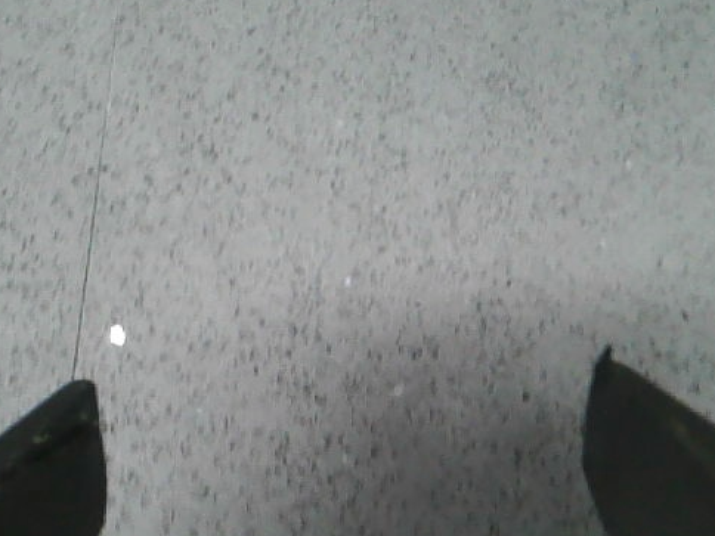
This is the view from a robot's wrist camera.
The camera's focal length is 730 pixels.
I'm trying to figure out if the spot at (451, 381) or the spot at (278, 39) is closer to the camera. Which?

the spot at (451, 381)

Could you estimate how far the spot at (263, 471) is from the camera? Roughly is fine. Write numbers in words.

twenty-four centimetres

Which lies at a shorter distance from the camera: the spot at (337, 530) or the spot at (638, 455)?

the spot at (638, 455)

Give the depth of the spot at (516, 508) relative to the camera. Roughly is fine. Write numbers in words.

twenty-four centimetres

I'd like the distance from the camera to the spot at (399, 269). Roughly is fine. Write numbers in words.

twenty-seven centimetres

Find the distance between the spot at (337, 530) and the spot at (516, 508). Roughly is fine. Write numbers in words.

six centimetres

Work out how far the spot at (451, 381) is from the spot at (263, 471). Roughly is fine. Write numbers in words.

seven centimetres

